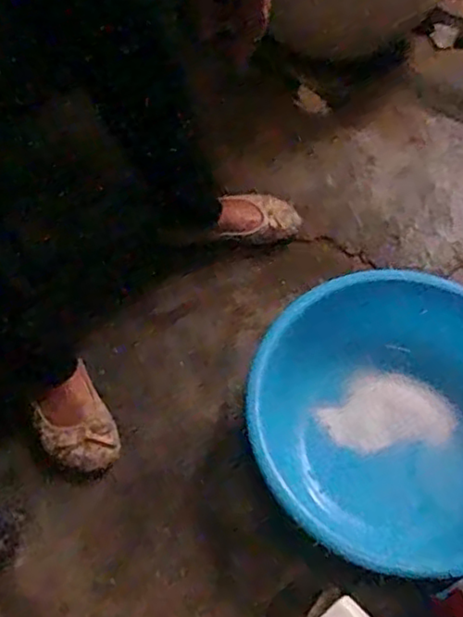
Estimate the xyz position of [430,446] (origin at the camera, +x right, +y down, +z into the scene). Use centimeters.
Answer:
(26.7, 18.3, 90.1)

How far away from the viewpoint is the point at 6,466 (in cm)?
87.4

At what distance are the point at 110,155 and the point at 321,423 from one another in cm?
51.3

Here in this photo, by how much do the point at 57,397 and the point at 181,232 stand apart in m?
0.32

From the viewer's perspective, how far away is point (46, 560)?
84.8cm

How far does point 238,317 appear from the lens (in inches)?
40.36

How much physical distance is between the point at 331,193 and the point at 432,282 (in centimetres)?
26.8

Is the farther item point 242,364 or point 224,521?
point 242,364

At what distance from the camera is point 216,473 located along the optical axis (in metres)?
0.95

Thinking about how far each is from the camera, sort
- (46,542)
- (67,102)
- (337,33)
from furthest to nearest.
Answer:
(337,33) > (67,102) > (46,542)

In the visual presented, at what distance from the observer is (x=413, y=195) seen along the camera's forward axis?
43.16 inches

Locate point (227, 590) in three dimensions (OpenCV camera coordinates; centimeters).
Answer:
(-0.5, 35.0, 86.6)

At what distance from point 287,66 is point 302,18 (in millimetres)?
90

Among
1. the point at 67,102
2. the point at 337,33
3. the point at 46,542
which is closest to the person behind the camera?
the point at 46,542

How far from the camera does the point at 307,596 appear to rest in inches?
33.59

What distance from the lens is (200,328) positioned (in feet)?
3.36

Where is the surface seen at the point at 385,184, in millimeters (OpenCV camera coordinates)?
(267, -214, 1112)

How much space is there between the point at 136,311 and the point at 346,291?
12.63 inches

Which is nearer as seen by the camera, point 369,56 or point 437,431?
point 437,431

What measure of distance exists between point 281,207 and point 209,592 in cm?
56.2

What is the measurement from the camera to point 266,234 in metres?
1.04

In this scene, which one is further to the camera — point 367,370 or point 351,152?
point 351,152

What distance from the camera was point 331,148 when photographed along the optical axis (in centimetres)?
113.3
